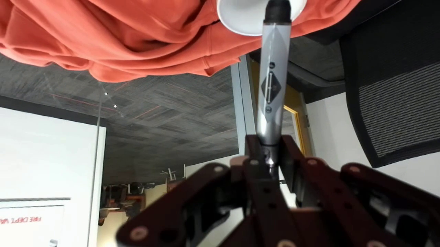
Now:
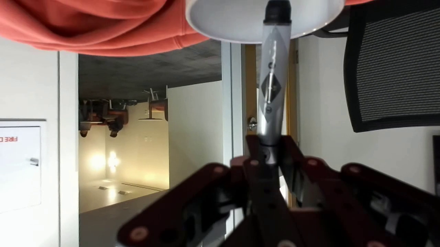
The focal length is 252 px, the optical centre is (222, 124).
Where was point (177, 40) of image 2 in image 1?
[204, 60]
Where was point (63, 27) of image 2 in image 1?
[132, 47]
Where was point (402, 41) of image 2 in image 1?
[393, 78]
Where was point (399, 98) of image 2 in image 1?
[407, 128]
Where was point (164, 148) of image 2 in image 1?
hidden
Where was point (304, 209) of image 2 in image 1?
on the gripper
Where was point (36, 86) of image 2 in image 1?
[66, 167]
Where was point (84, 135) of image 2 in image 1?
[100, 223]
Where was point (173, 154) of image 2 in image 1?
hidden
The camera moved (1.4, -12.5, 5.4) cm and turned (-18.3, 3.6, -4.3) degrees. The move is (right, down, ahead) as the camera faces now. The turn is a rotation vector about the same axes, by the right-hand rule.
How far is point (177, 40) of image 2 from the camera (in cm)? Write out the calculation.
Match in image 1: (204, 60)
Lens distortion: small
Corrected for the turn = (204, 60) rotated by (18.3, -3.6, 4.3) degrees = (193, -40)
Shift in y = -40 − 40 = -80 px
Pixels from centre = -40 − 124 = -164 px
Depth = (focal length × move down − pixels from centre × move ahead) ÷ shift = (252 × (-12.5) − (-164) × 5.4) ÷ (-80) = (-3150 − (-885.6)) ÷ (-80) = -2264.4 ÷ (-80) = 28.3 cm
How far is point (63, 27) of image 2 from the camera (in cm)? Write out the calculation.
Match in image 1: (132, 47)
Lens distortion: small
Corrected for the turn = (132, 47) rotated by (18.3, -3.6, 4.3) degrees = (106, -68)
Shift in y = -68 − 27 = -95 px
Pixels from centre = -68 − 124 = -192 px
Depth = (focal length × move down − pixels from centre × move ahead) ÷ shift = (252 × (-12.5) − (-192) × 5.4) ÷ (-95) = (-3150 − (-1036.8)) ÷ (-95) = -2113.2 ÷ (-95) = 22.2 cm
